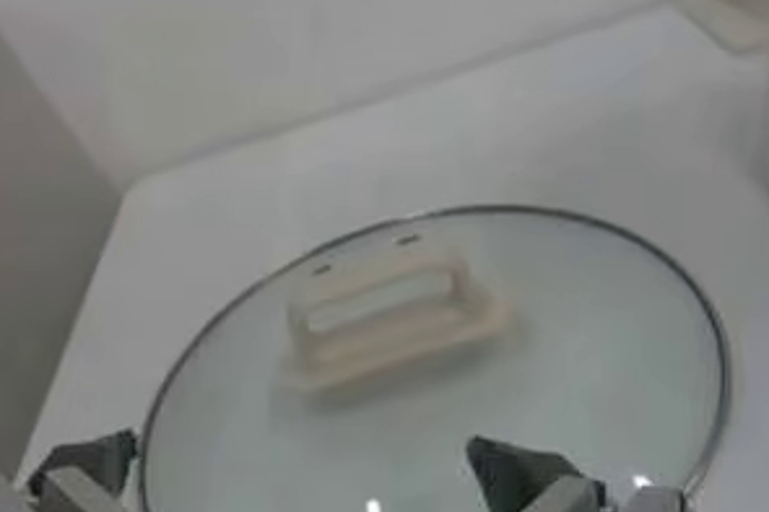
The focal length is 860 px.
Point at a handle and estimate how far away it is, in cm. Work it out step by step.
Location: (390, 307)
Edge pixels: (291, 336), (475, 278)
Apparent size = √((475 − 291)² + (336 − 278)²) = 193 px
Real size ≈ 8.8 cm
Distance from the camera = focal length × real size / apparent size = 860 × 8.8 / 193 = 39.2 cm
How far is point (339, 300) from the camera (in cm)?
39.4
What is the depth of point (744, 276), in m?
0.39
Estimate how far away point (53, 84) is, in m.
0.71
